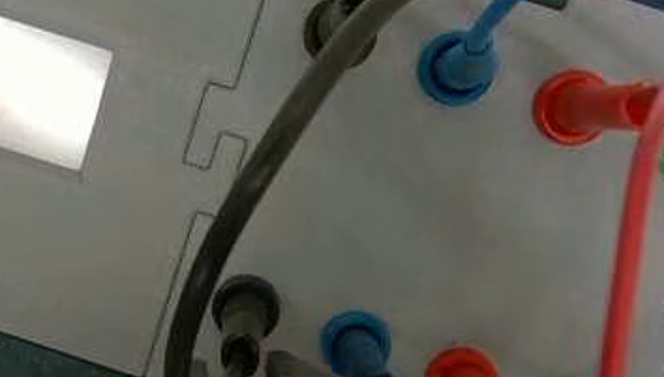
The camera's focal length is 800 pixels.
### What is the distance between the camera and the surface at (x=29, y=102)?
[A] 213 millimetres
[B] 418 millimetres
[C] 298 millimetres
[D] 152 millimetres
[D] 152 millimetres

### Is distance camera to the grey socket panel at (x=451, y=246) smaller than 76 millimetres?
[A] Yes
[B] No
[B] No

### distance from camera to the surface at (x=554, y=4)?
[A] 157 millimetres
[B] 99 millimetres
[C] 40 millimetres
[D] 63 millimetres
[A] 157 millimetres

